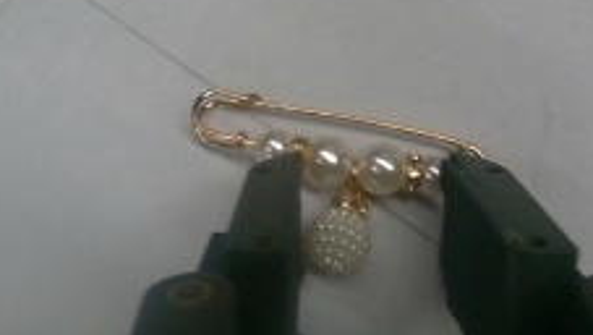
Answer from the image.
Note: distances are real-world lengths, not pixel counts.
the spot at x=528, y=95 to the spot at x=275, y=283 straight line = 74 millimetres
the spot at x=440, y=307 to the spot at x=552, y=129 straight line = 43 millimetres
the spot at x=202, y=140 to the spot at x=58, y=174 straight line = 30 millimetres
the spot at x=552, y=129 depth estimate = 115 millimetres
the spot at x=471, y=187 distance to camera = 83 millimetres
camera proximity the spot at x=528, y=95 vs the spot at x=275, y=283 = the spot at x=275, y=283
